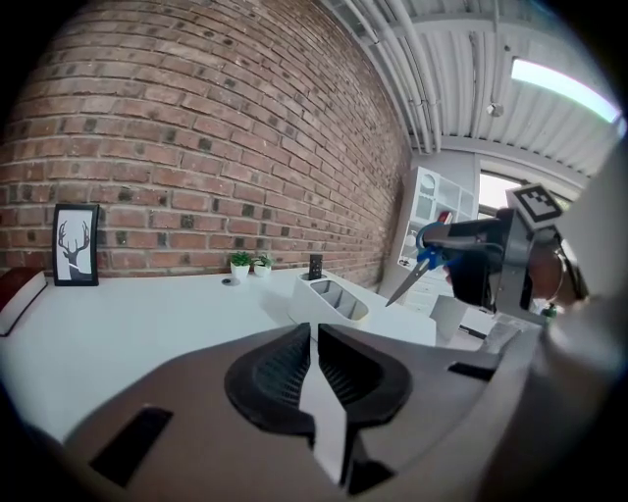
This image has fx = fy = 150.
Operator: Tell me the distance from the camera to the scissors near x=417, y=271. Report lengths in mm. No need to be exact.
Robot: 187
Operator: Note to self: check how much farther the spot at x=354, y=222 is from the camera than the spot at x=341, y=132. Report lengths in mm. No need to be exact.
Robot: 358
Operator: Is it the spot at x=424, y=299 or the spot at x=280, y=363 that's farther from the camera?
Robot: spot at x=424, y=299
